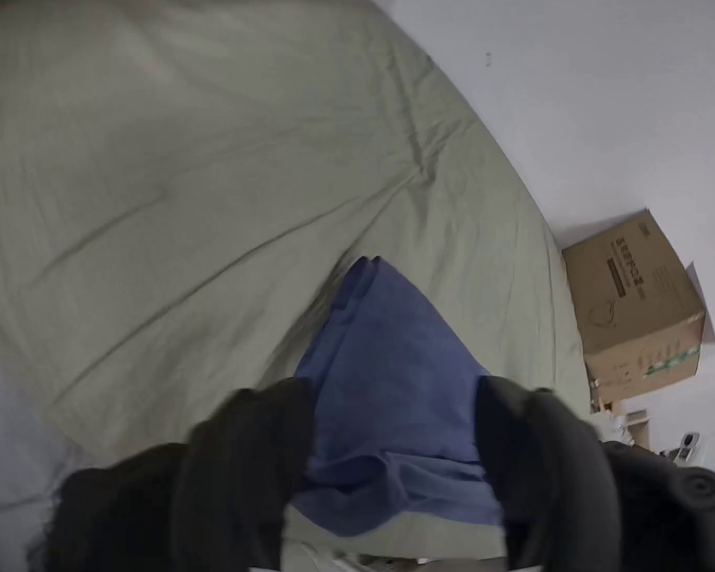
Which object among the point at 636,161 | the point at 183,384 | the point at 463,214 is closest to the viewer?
the point at 183,384

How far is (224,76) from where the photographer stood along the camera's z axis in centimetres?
19.5

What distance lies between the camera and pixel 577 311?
95.0 centimetres

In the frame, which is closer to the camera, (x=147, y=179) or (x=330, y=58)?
(x=147, y=179)

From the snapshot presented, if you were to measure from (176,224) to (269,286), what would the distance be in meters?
0.065

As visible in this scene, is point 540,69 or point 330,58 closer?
point 330,58

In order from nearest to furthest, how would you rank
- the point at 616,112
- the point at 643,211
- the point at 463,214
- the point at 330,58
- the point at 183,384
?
the point at 183,384 → the point at 330,58 → the point at 463,214 → the point at 616,112 → the point at 643,211

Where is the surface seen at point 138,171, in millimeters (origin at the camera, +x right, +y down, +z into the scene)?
(-128, -61, 133)

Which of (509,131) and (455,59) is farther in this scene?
(509,131)

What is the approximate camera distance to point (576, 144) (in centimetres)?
83.3

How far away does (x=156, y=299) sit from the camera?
125 mm

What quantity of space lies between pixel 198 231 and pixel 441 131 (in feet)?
1.656

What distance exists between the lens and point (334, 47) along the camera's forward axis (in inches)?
13.56

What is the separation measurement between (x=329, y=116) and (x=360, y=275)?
0.182 m

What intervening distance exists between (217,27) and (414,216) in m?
0.301

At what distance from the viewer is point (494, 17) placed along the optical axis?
62.6cm

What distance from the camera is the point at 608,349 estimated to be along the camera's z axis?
2.492 ft

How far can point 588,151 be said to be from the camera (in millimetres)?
828

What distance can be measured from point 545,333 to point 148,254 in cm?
64.4

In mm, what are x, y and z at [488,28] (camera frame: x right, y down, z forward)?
(413, -859, 664)

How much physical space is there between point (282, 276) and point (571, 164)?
4.048ft

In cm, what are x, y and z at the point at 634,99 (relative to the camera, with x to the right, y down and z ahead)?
(99.2, -66.4, 59.1)

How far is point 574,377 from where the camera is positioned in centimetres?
62.3
